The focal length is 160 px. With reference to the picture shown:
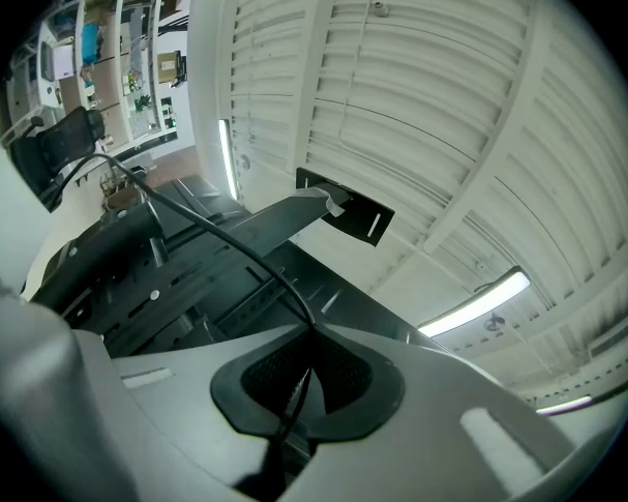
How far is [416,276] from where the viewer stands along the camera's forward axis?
1353 millimetres

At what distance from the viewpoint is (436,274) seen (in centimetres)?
119.7

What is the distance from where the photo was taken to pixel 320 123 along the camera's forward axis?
4.074ft

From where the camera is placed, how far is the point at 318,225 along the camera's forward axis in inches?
82.43

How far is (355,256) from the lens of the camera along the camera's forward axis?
198.4 centimetres

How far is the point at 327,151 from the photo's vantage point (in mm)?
1389

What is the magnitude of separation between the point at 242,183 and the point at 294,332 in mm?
2768

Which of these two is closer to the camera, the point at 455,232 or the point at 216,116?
the point at 455,232

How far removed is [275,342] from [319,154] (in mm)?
1741

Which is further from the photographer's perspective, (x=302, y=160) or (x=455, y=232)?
(x=302, y=160)

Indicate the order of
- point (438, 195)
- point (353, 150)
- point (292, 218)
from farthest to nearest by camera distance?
1. point (353, 150)
2. point (438, 195)
3. point (292, 218)

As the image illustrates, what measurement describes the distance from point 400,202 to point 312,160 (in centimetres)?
100.2

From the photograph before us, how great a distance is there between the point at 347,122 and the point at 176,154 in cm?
519.2

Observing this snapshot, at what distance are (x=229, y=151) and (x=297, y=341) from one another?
230.4cm

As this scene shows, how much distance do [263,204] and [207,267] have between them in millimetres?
2397

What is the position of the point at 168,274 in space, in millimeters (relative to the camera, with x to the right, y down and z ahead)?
(-163, 28, 135)

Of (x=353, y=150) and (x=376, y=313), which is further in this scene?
(x=353, y=150)

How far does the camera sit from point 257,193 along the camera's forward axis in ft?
7.309

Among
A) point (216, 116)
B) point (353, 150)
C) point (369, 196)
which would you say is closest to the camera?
point (353, 150)

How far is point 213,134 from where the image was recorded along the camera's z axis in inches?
80.46

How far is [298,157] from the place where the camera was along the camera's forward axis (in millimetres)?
1472

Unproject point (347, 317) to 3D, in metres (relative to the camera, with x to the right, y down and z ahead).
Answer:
(0.055, 0.110, 0.245)

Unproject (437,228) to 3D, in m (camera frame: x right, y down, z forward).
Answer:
(0.923, -0.167, 0.991)
